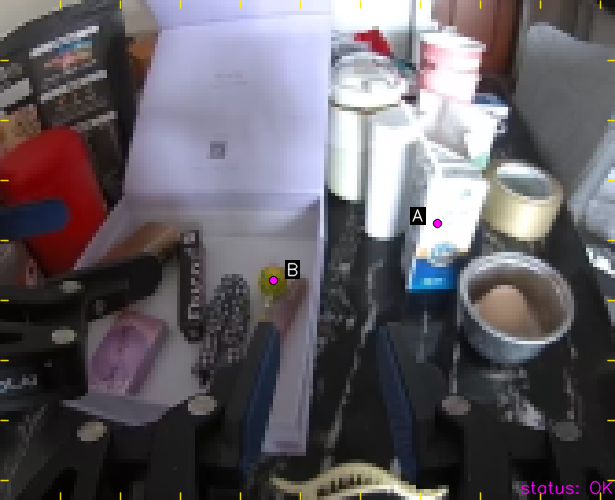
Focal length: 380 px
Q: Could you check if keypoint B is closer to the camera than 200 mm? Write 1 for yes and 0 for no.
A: 0
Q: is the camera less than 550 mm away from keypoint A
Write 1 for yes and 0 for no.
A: 1
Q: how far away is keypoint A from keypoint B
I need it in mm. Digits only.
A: 146
